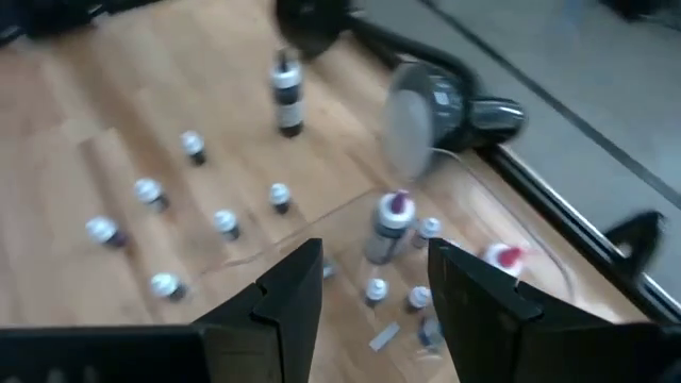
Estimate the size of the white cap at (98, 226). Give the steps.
Real span ≈ 2.4 cm
Opposite edges: (91, 219), (110, 237)
Apparent span = √((110 - 91)² + (237 - 219)²) = 26 px
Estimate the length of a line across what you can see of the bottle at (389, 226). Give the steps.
Real span ≈ 3.0 cm
Opposite edges: (373, 220), (405, 233)
Apparent span = √((405 - 373)² + (233 - 220)²) = 35 px
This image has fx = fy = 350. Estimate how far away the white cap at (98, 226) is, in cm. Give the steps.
Depth = focal length × real span / apparent span = 350 × 2.4 / 26 = 32.3 cm
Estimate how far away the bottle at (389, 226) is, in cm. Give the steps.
Depth = focal length × real span / apparent span = 350 × 3.0 / 35 = 30.0 cm
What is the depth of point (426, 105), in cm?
34.5
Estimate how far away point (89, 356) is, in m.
0.036
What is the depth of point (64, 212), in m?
0.367
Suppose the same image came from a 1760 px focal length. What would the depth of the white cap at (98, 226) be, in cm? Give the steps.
Depth = focal length × real span / apparent span = 1760 × 2.4 / 26 = 162.5 cm
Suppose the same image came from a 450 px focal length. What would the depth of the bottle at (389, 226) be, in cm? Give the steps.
Depth = focal length × real span / apparent span = 450 × 3.0 / 35 = 38.6 cm
